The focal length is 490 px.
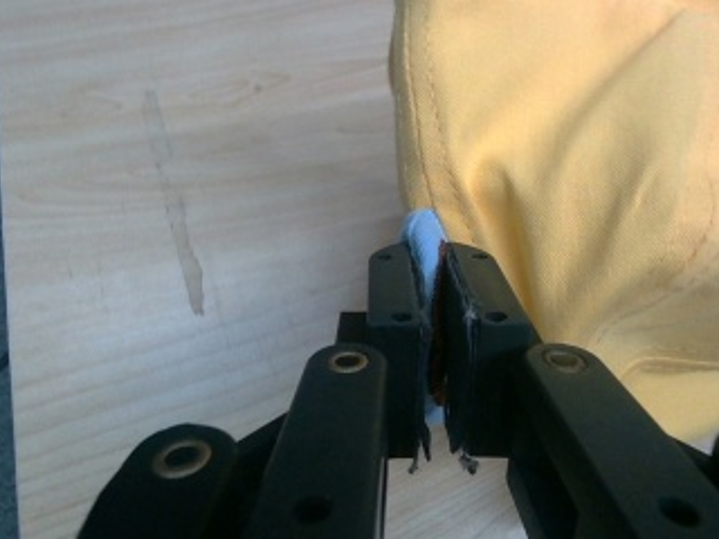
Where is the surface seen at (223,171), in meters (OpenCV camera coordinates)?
(-0.074, -0.054, 0.271)

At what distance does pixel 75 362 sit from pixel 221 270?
2.91 inches

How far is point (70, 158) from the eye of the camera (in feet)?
0.880

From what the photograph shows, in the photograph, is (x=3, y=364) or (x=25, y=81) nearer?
(x=25, y=81)

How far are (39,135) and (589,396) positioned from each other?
0.308 meters

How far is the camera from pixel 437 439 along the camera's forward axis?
0.212 metres

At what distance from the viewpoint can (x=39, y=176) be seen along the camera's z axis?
26.2cm

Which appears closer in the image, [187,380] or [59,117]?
[187,380]

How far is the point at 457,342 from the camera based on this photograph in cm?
8.6

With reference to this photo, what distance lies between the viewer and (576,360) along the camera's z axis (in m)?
0.072

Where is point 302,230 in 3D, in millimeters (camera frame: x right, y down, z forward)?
(-30, -21, 258)

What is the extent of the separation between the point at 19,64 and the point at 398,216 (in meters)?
0.244

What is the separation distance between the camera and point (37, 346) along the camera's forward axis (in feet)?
0.724

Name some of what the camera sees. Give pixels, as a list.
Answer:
- cap (625, 167)

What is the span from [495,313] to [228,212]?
204 mm

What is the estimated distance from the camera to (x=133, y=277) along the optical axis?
0.239 m

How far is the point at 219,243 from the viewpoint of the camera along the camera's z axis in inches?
9.87

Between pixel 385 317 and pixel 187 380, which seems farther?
pixel 187 380
